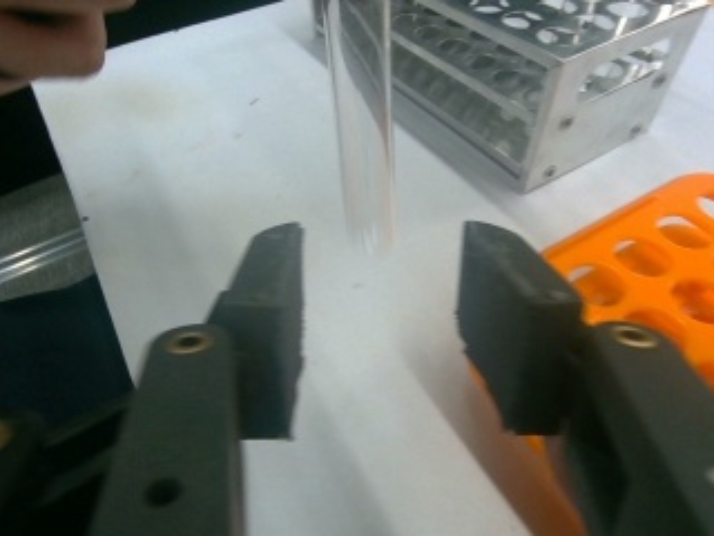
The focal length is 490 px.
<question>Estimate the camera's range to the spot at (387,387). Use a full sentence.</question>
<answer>The estimated depth of the spot at (387,387) from the camera is 19.4cm.</answer>
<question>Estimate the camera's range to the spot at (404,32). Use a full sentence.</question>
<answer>The distance from the camera to the spot at (404,32) is 29.7cm.</answer>
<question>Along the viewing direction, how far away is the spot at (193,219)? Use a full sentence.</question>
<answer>Measured from the camera, the spot at (193,219) is 26.3cm away.</answer>
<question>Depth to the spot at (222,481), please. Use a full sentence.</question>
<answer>The estimated depth of the spot at (222,481) from the camera is 5.0cm.</answer>
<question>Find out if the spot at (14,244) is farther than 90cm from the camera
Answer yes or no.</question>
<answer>Yes.</answer>
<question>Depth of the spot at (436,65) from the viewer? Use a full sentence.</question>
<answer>The distance between the lens and the spot at (436,65) is 28.1cm.</answer>
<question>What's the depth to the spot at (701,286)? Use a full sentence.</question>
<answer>The picture puts the spot at (701,286) at a depth of 16.1cm.</answer>
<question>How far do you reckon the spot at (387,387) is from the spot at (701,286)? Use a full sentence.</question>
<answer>The straight-line distance between the spot at (387,387) and the spot at (701,286) is 11.5cm.</answer>
